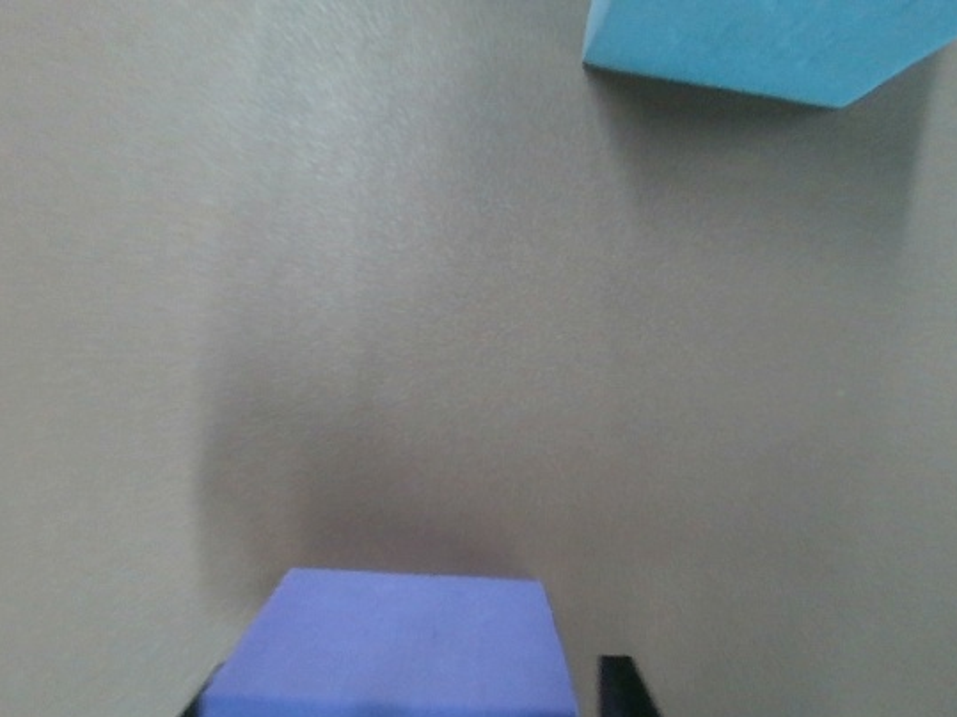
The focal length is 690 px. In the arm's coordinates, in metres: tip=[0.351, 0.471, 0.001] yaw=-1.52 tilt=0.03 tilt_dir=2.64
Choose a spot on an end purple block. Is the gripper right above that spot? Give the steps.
End purple block: at (384, 701)
Where the gripper would land: (428, 672)
Gap right in the image ≈ -0.002 m
Gap up in the image ≈ 0.027 m, after correcting for the viewing angle (in raw pixels, the point is below the landing spot)
Image right, in the arm's axes = (cos(yaw), sin(yaw)) = (cos(-1.52), sin(-1.52)) = (0.051, -0.999)
Image up, in the arm's axes = (-sin(yaw), cos(yaw)) = (0.999, 0.051)
Move = gap right · image right + gap up · image up = -0.002 · (0.051, -0.999) + 0.027 · (0.999, 0.051) = (0.027, 0.003) m
New position = tip + move = (0.351, 0.471) + (0.027, 0.003) = (0.378, 0.474) m
Distance to move = √(0.027² + 0.003²) = 0.027 m
Lined up (within 0.02 m)? 0.027 ≥ 0.02, so no
